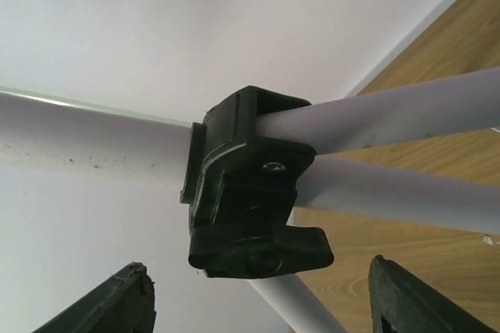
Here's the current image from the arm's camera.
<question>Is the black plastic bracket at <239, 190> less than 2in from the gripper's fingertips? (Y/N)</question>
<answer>Y</answer>
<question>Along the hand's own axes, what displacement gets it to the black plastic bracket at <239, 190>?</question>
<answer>0.2in to the left, 0.9in up, 0.4in forward</answer>
